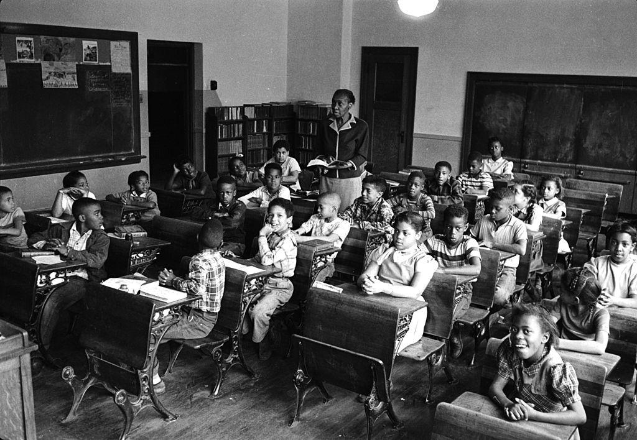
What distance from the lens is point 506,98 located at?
32.5 ft

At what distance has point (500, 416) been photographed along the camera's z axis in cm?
272

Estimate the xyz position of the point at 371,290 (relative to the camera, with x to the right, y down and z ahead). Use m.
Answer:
(0.30, 0.40, 3.79)

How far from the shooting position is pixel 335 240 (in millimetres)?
4949

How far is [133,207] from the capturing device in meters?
5.76

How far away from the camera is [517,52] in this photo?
383 inches

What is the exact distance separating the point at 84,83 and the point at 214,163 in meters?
2.51

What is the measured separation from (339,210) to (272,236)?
4.95ft

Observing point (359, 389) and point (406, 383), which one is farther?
point (406, 383)

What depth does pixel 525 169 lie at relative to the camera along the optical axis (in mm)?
9836

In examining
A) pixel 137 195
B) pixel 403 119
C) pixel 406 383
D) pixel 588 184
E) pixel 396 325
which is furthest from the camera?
pixel 403 119

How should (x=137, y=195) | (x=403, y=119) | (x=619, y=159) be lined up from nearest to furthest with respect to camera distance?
1. (x=137, y=195)
2. (x=619, y=159)
3. (x=403, y=119)

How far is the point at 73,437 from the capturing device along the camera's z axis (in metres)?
3.46

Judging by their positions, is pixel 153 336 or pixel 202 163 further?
pixel 202 163

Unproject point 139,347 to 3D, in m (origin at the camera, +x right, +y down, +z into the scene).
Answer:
(-0.89, 0.63, 3.33)

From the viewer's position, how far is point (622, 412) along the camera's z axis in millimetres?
3654

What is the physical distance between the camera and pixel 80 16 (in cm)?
824

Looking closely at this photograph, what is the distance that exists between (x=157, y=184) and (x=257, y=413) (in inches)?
295

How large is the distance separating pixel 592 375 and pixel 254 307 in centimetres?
214

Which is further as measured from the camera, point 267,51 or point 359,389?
point 267,51

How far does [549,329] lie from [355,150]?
12.0ft

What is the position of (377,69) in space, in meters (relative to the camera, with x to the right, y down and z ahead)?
(0.97, -2.48, 11.05)

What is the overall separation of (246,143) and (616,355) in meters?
8.07
